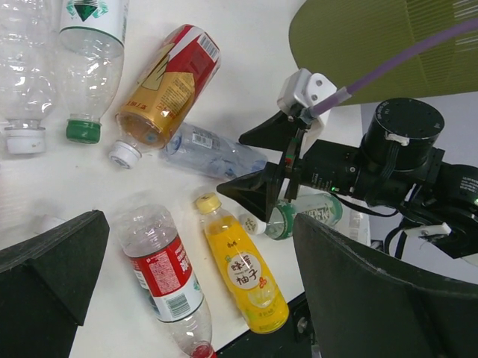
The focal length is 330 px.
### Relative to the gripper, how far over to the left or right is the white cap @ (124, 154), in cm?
For the white cap @ (124, 154): 8.5 centimeters left.

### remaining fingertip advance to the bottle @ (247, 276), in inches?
3.8 inches in the pointing direction.

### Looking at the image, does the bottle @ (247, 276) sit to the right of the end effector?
Yes

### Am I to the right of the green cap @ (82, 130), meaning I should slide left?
Yes

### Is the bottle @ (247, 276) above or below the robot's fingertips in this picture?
The bottle @ (247, 276) appears below the robot's fingertips in the picture.

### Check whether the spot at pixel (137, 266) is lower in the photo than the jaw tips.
Yes.

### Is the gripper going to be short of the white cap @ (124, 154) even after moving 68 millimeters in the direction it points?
Yes

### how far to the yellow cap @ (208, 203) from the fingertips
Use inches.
The fingertips are 11.0 inches from the yellow cap @ (208, 203).

